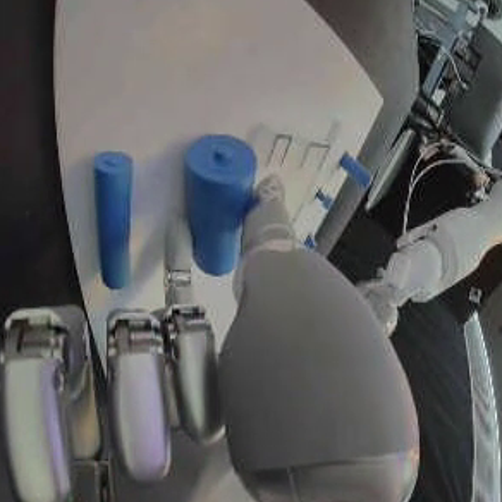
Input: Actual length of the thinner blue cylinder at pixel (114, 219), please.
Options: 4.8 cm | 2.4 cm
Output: 4.8 cm
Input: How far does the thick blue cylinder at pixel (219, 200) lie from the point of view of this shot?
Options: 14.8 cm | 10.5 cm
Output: 10.5 cm
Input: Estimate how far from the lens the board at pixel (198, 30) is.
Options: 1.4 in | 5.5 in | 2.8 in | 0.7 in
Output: 2.8 in
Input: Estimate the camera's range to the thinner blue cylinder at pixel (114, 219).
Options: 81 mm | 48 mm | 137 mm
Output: 81 mm
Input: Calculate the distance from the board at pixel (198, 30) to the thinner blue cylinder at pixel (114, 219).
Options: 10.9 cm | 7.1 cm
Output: 7.1 cm
